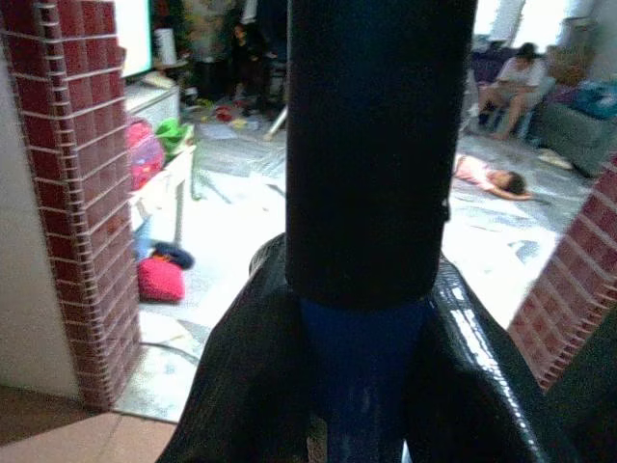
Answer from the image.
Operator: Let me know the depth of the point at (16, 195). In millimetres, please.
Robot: 615 millimetres
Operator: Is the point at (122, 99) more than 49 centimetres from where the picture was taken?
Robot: yes
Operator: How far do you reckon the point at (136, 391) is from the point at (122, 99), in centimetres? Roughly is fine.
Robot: 67 centimetres
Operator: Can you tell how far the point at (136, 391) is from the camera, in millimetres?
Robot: 931 millimetres
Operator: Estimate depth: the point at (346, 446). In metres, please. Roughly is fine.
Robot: 0.07 metres
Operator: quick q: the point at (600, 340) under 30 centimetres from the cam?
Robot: no
